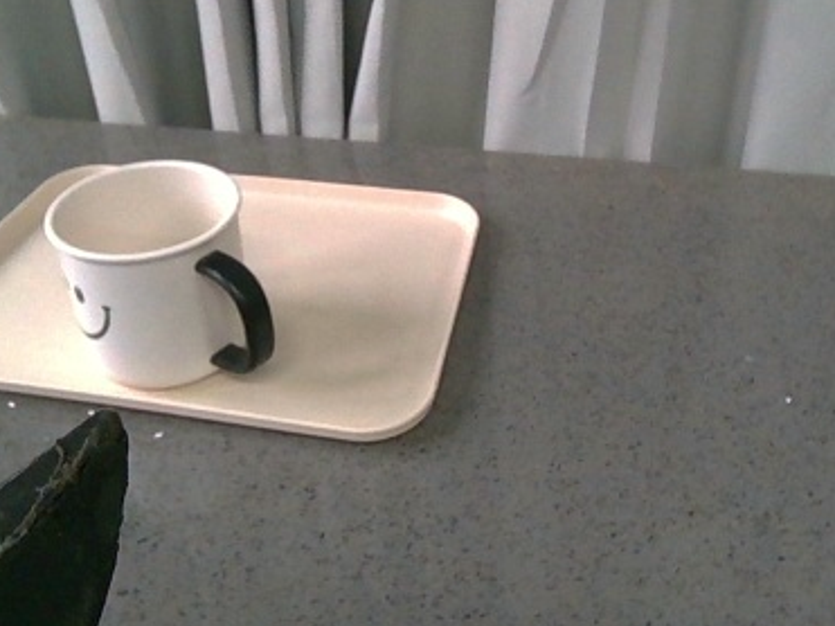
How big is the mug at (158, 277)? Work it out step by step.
True span ≈ 12.1 cm
Opposite edges: (130, 166), (186, 382)
Span in pixels = √((186 − 130)² + (382 − 166)²) = 223 px
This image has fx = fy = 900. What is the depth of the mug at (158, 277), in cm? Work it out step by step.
Distance = focal length × true span ÷ span in pixels = 900 × 12.1 ÷ 223 = 48.8 cm
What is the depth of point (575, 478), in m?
0.413
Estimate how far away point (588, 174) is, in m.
0.669
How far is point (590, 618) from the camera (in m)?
0.352
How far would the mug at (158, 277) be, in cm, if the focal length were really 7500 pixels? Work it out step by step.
Distance = focal length × true span ÷ span in pixels = 7500 × 12.1 ÷ 223 = 407.0 cm
